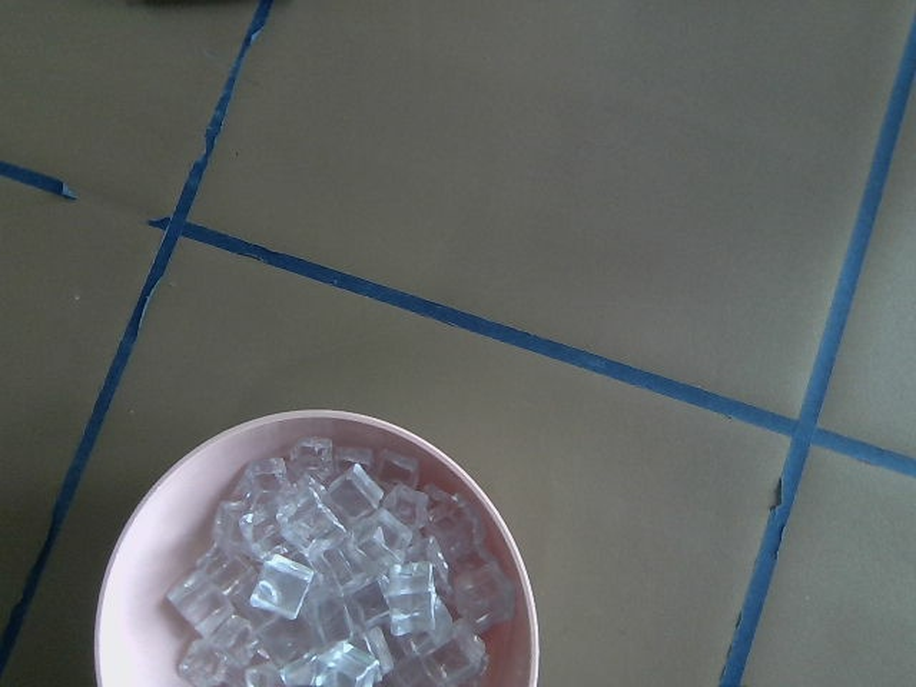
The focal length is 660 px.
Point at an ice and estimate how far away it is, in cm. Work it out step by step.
Position in the image: (354, 494)
Edges: (335, 512), (371, 479)
Size in pixels = sqrt((371 - 335)^2 + (512 - 479)^2) = 49 px
Physical size: about 2.4 cm
Distance from the camera = focal length * physical size / size in pixels = 660 * 2.4 / 49 = 32.3 cm
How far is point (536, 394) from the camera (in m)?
0.395
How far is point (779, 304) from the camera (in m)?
0.388
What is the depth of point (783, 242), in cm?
39.2
